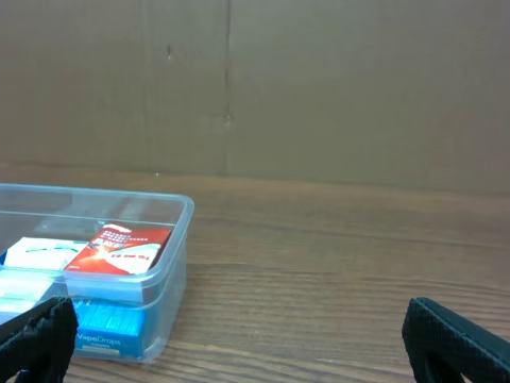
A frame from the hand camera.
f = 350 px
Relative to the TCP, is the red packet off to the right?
No
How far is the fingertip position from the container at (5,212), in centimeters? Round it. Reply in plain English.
The gap is 38 centimeters.
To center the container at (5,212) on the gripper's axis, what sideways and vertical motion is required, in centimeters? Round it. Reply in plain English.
Move the gripper 26 centimeters to the left and 11 centimeters down.
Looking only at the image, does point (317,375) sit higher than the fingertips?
No.
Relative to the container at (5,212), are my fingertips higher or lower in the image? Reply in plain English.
The fingertips are lower in the image.
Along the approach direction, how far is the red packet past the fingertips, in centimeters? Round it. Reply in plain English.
19 centimeters from the fingertips.
